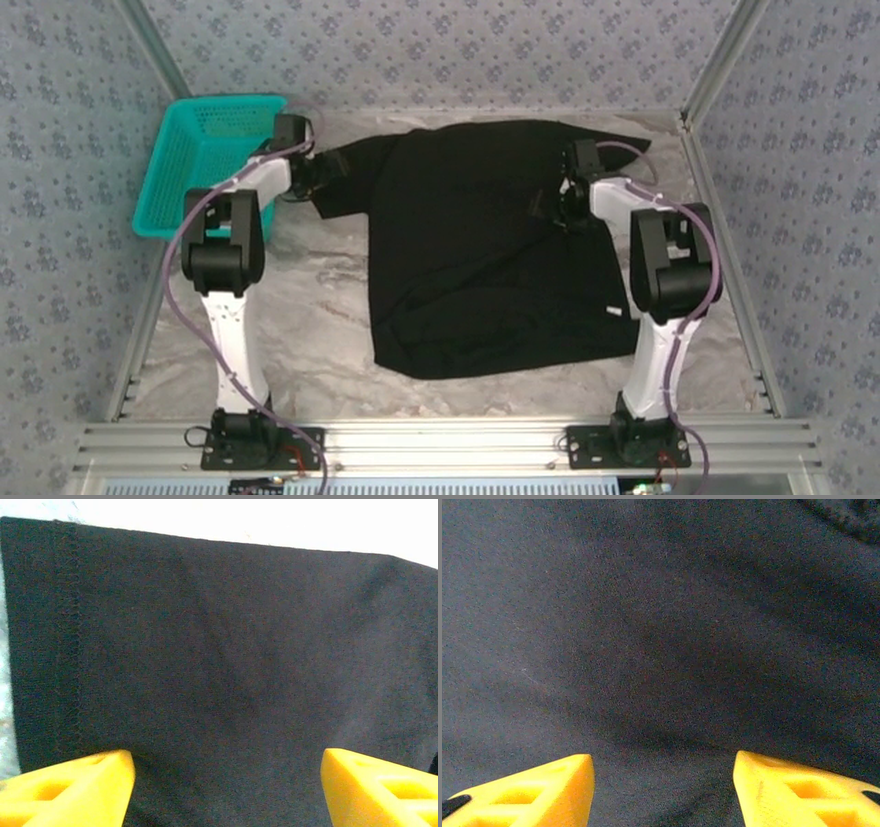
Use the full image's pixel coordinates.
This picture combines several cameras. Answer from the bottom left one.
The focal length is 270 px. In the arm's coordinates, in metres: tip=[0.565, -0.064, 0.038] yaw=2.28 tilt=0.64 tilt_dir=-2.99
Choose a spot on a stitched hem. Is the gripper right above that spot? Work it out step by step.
Stitched hem: at (69, 622)
Going straight down, the gripper lands at: (210, 753)
Gap right in the picture: about -0.052 m
Gap up in the picture: about 0.049 m
Picture right, in the arm's axes = (cos(yaw), sin(yaw)) = (cos(2.28), sin(2.28)) = (-0.651, 0.759)
Picture up, in the arm's axes = (-sin(yaw), cos(yaw)) = (-0.759, -0.651)
Move = gap right * picture right + gap up * picture up = -0.052 * (-0.651, 0.759) + 0.049 * (-0.759, -0.651) = (-0.003, -0.071) m
New position = tip + move = (0.565, -0.064) + (-0.003, -0.071) = (0.562, -0.135) m
Length of the move = sqrt((-0.003)^2 + (-0.071)^2) = 0.071 m
Lined up (within 0.02 m)? 0.071 >= 0.02, so no
